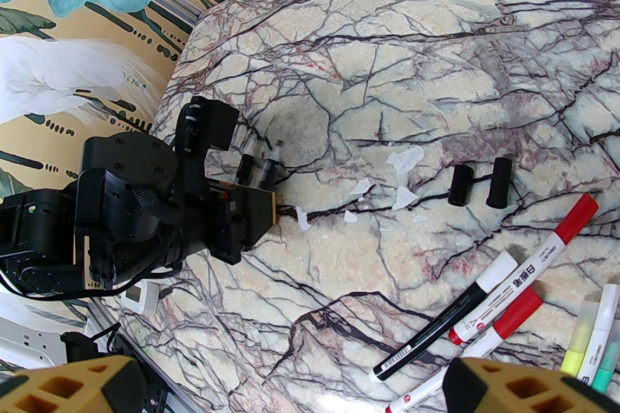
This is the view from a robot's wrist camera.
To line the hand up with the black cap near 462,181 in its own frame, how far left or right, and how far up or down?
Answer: Right by 5.0 in / down by 1.5 in.
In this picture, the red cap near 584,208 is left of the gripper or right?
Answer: Right.
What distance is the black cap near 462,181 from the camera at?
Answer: About 10.4 in.
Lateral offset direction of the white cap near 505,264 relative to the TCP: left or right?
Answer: Right.
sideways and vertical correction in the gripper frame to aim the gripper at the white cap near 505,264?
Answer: Right by 5.6 in / down by 2.7 in.
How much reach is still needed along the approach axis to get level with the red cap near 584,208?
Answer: About 3.9 in.
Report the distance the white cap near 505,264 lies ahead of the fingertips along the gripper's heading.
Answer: About 4.3 in.
